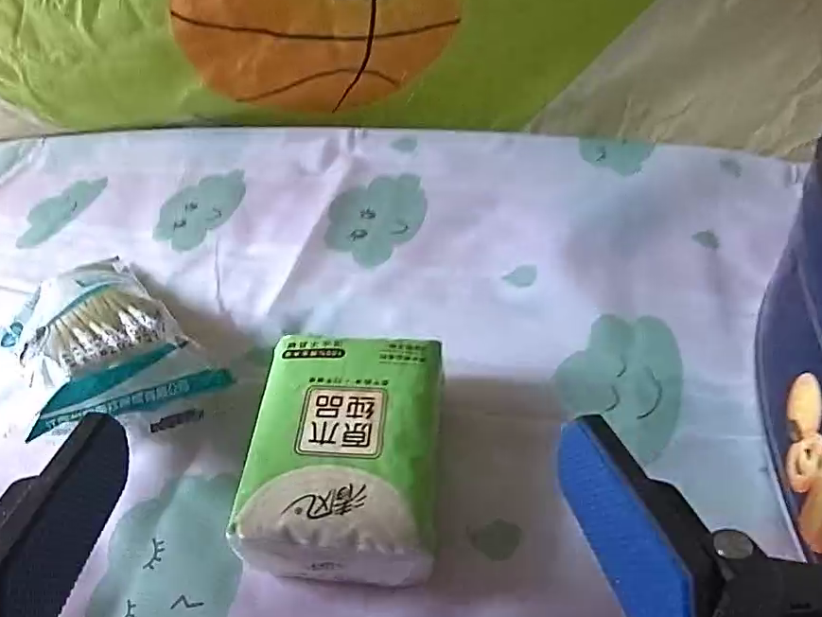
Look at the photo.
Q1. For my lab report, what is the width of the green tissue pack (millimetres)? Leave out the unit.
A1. 48

